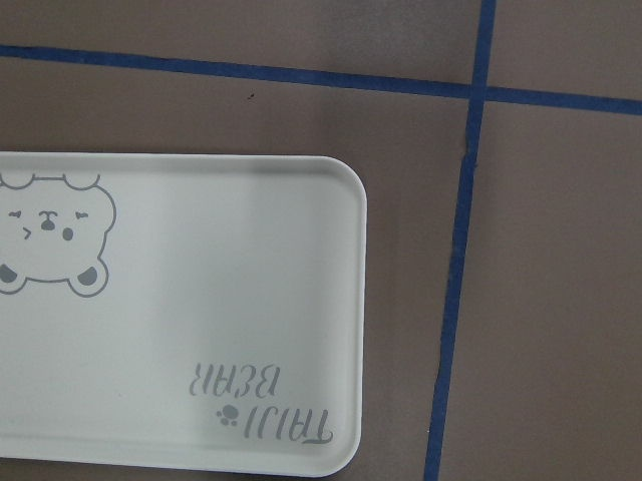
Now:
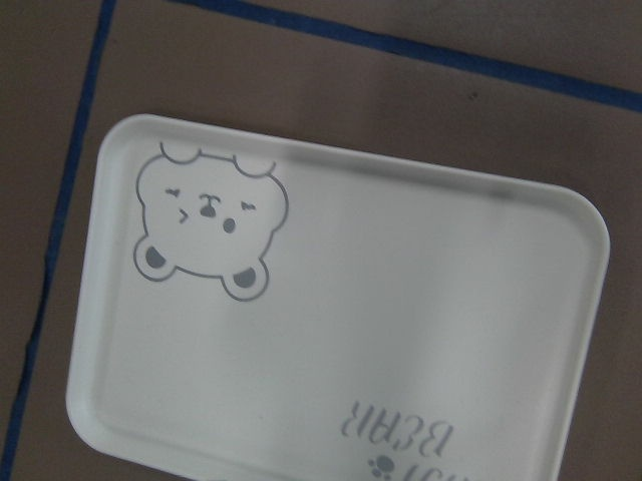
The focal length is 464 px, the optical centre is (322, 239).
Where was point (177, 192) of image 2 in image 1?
[18, 214]
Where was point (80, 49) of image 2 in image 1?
out of view
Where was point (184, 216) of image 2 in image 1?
[27, 233]
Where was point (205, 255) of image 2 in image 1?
[50, 263]
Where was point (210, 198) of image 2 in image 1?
[48, 214]
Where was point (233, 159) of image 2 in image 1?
[63, 178]
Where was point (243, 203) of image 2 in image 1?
[77, 213]
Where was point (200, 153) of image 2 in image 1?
[34, 177]
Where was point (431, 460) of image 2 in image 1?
[267, 400]
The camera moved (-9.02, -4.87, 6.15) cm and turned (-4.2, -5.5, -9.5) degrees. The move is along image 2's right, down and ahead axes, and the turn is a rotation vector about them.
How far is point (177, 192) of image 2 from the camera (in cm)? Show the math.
Same point in image 1: (18, 214)
Lens distortion: small
With the camera's turn undone = (18, 214) rotated by (4.2, 5.5, 9.5) degrees = (86, 138)
Disparity in x = 86 - 177 = -91 px
Pixels from centre = 86 - 322 = -236 px
Depth = (focal length * move right - pixels from centre * move ahead) / disparity = (464 * (-9.02) - (-236) * 6.15) / (-91) = (-4185.28 - (-1451.4)) / (-91) = -2733.88 / (-91) = 30.0 cm
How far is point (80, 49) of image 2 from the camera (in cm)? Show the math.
Same point in image 1: out of view, so can't triangulate
Depth by eye: about 30.7 cm
